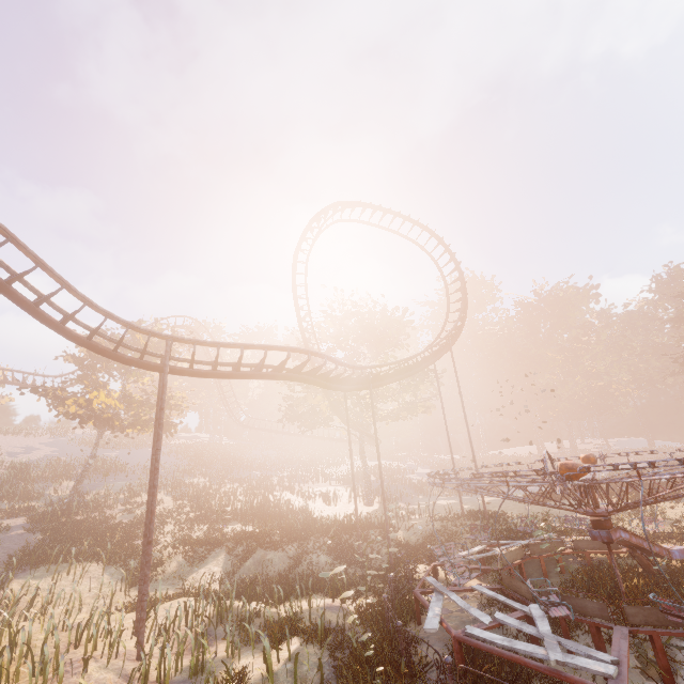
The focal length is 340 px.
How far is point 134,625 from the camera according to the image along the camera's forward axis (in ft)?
35.4

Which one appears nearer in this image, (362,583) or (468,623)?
(468,623)

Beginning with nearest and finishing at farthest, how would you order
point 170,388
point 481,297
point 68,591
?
point 68,591 → point 170,388 → point 481,297

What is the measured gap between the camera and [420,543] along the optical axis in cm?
1977

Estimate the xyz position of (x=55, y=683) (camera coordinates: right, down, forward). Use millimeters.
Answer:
(-6942, 8261, 8273)

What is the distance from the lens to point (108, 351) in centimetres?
1216

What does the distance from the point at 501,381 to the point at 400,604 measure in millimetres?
65012

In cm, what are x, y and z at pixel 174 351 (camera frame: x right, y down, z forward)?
(-1528, 83, 3125)

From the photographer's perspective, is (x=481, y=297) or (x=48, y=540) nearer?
(x=48, y=540)

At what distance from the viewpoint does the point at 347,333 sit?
32.0 metres

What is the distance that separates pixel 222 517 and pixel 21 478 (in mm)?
21392

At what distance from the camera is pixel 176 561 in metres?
17.5

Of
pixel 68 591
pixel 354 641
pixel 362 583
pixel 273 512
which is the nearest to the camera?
pixel 354 641

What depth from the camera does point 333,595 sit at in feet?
42.6

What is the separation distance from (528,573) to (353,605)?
23.9 ft

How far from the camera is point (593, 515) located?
10.3 meters

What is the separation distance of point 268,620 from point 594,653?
9141 mm

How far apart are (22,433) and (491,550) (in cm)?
6670

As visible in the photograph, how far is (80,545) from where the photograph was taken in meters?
18.3

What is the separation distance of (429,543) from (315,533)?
6.68 m

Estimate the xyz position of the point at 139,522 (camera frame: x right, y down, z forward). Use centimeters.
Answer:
(-1403, 1247, 2369)

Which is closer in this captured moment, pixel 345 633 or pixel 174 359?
pixel 345 633

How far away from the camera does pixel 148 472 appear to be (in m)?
36.5
